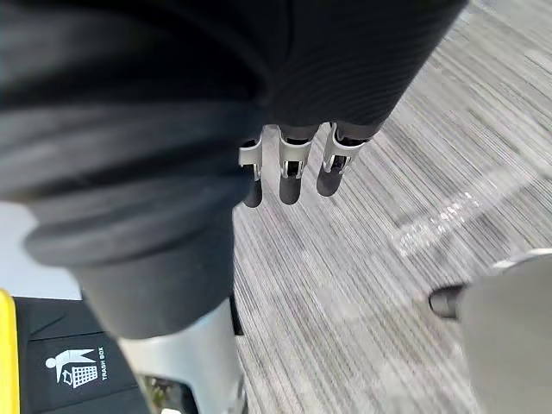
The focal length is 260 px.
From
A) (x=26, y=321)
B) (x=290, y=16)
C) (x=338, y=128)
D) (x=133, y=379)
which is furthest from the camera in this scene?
(x=133, y=379)

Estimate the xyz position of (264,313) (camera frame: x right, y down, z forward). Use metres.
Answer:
(-0.011, 0.230, 0.628)

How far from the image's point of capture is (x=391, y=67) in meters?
0.063

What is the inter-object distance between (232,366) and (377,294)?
20.73 inches

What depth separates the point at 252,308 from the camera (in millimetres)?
647

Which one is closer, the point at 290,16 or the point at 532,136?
the point at 290,16

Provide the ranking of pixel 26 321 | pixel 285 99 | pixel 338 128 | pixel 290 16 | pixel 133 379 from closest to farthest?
pixel 290 16, pixel 285 99, pixel 338 128, pixel 26 321, pixel 133 379

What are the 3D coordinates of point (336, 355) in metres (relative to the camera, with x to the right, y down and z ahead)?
(0.139, 0.281, 0.533)

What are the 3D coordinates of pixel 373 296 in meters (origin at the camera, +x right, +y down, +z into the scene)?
(0.213, 0.159, 0.530)

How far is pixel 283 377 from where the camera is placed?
571 millimetres

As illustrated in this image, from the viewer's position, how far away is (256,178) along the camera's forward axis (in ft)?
0.388

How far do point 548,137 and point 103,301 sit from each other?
0.704 meters

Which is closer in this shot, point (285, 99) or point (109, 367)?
point (285, 99)

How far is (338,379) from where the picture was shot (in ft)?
1.708

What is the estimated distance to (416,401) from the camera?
45.9 cm

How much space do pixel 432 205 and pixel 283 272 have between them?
0.351 m

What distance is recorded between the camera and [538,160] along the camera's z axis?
465mm

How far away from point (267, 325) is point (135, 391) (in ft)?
1.020

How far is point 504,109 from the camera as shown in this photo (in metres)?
0.508

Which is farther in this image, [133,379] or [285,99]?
[133,379]

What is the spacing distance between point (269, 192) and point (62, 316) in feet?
1.702

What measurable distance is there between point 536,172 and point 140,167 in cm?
66.0

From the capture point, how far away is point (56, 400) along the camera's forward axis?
0.425 meters
